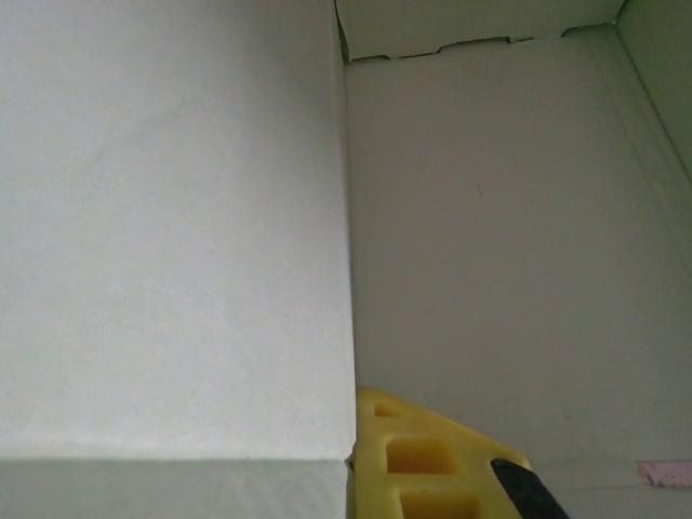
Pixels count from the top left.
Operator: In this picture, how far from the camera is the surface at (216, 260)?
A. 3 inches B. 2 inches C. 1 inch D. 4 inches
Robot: A
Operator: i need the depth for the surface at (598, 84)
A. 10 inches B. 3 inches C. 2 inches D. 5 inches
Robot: D
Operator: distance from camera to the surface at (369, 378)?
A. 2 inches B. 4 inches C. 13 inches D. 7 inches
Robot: B
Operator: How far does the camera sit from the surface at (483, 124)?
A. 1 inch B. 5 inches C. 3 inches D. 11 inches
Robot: B
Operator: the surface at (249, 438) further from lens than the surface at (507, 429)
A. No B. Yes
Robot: A
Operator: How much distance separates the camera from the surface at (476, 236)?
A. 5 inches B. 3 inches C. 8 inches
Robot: A
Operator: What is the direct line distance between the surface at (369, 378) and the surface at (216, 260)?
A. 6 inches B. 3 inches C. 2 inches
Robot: C
